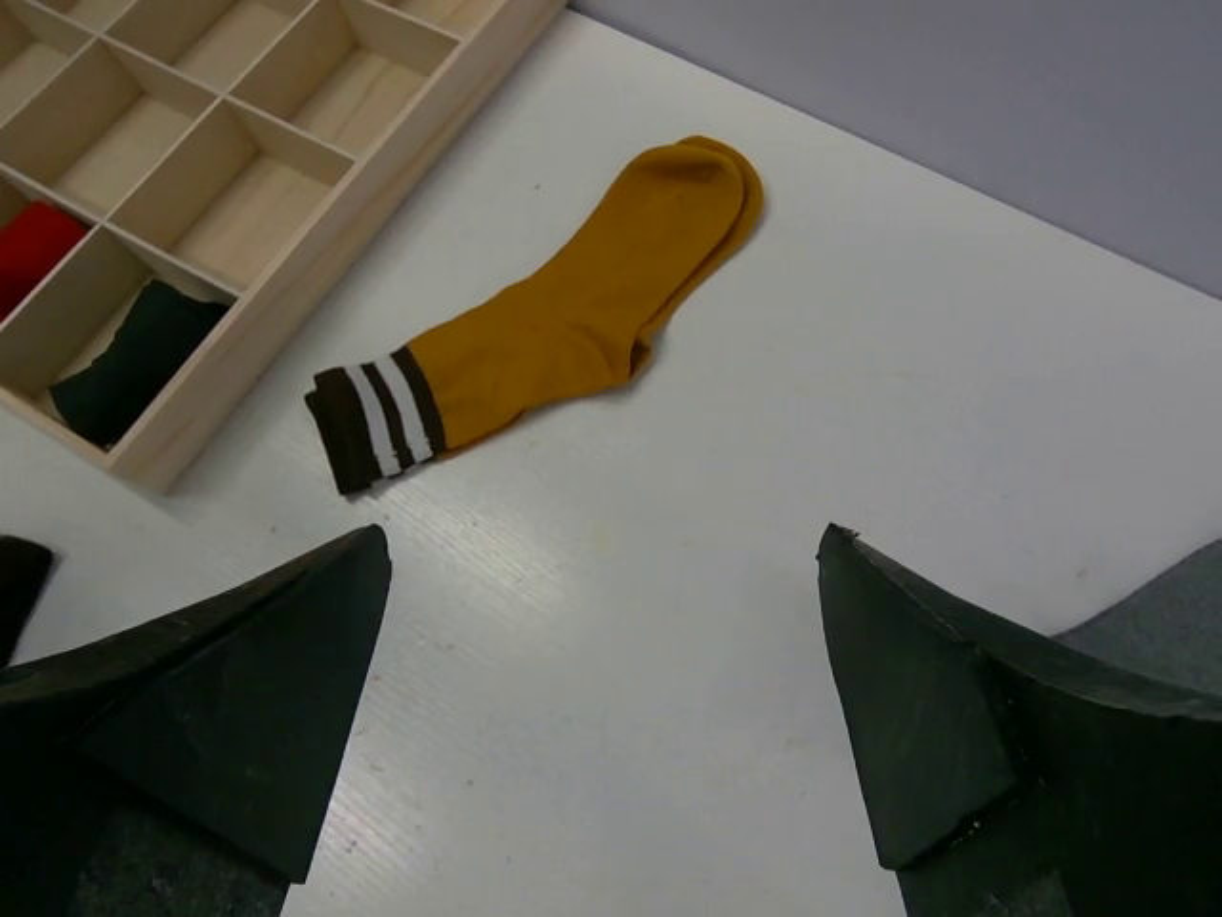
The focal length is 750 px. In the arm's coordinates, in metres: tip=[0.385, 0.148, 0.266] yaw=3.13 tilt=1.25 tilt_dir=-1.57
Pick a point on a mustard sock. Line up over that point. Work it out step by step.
Mustard sock: pixel (566, 333)
Spot straight below the gripper: (639, 674)
Offset right in the picture ~ -0.043 m
Offset up in the picture ~ 0.191 m
Picture right, in the arm's axes = (cos(yaw), sin(yaw)) = (cos(3.13), sin(3.13)) = (-1.000, 0.012)
Picture up, in the arm's axes = (-sin(yaw), cos(yaw)) = (-0.012, -1.000)
Move = offset right * picture right + offset up * picture up = -0.043 * (-1.000, 0.012) + 0.191 * (-0.012, -1.000) = (0.041, -0.192) m
New position = tip + move = (0.385, 0.148) + (0.041, -0.192) = (0.426, -0.044) m
Distance to move = sqrt(0.041**2 + (-0.192)**2) = 0.196 m
Lined up before moving (within 0.02 m)? 0.196 >= 0.02, so no
